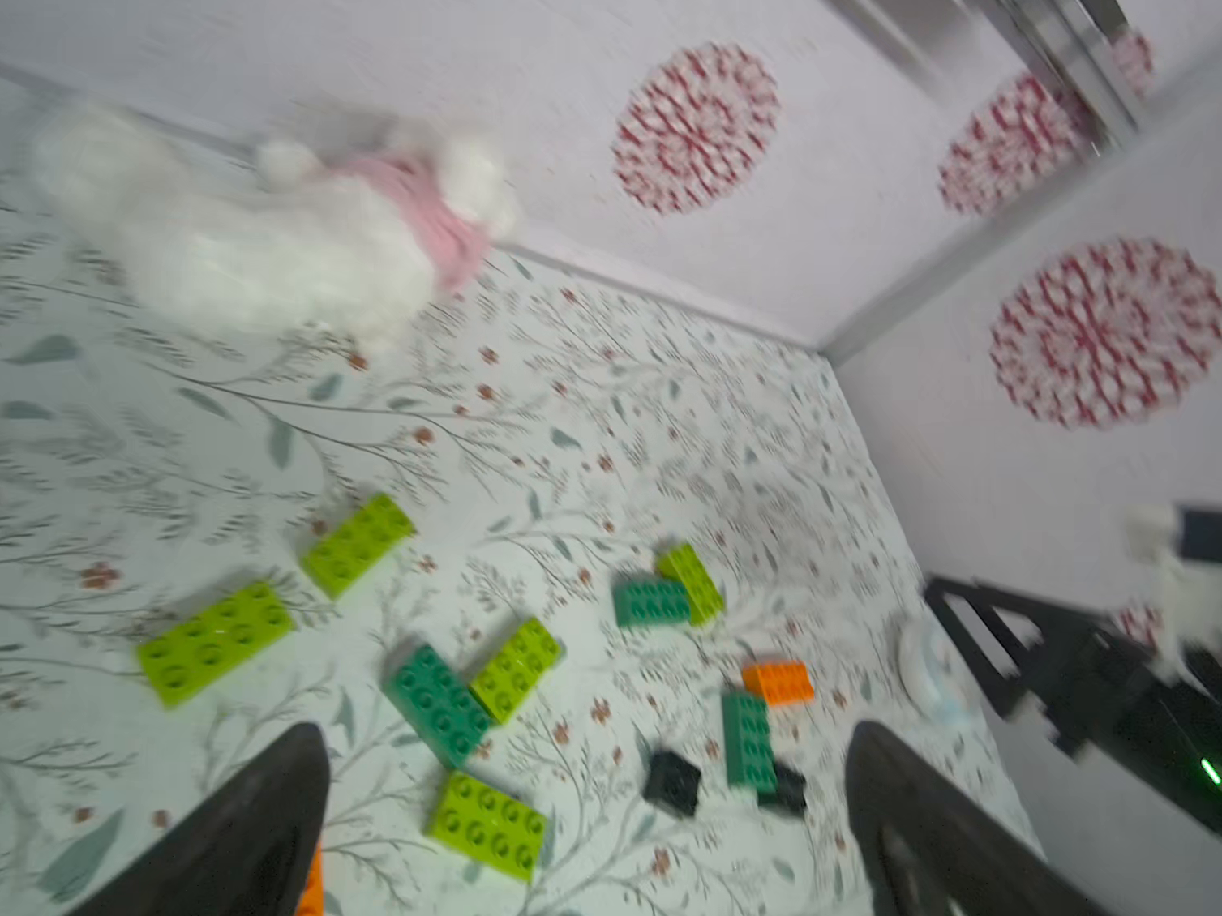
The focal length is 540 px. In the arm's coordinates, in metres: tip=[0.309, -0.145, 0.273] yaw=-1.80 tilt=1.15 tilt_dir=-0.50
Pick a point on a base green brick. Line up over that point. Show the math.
Base green brick: at (483, 822)
Spot straight below the gripper: (332, 810)
Gap right in the picture ≈ 0.080 m
Gap up in the picture ≈ -0.005 m
Picture right, in the arm's axes = (cos(yaw), sin(yaw)) = (cos(-1.80), sin(-1.80)) = (-0.227, -0.974)
Picture up, in the arm's axes = (-sin(yaw), cos(yaw)) = (0.974, -0.227)
Move = gap right × picture right + gap up × picture up = 0.080 × (-0.227, -0.974) + (-0.005) × (0.974, -0.227) = (-0.023, -0.077) m
Target = tip + move = (0.309, -0.145) + (-0.023, -0.077) = (0.286, -0.222) m
Distance to move = √((-0.023)² + (-0.077)²) = 0.080 m
Lined up before the move (within 0.02 m)? 0.080 ≥ 0.02, so no
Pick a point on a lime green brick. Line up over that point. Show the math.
Lime green brick: at (203, 646)
Spot straight below the gripper: (332, 810)
Gap right in the picture ≈ -0.082 m
Gap up in the picture ≈ 0.064 m
Picture right, in the arm's axes = (cos(yaw), sin(yaw)) = (cos(-1.80), sin(-1.80)) = (-0.227, -0.974)
Picture up, in the arm's axes = (-sin(yaw), cos(yaw)) = (0.974, -0.227)
Move = gap right × picture right + gap up × picture up = -0.082 × (-0.227, -0.974) + 0.064 × (0.974, -0.227) = (0.081, 0.065) m
Target = tip + move = (0.309, -0.145) + (0.081, 0.065) = (0.390, -0.080) m
Distance to move = √(0.081² + 0.065²) = 0.104 m
Lined up before the move (within 0.02 m)? 0.104 ≥ 0.02, so no
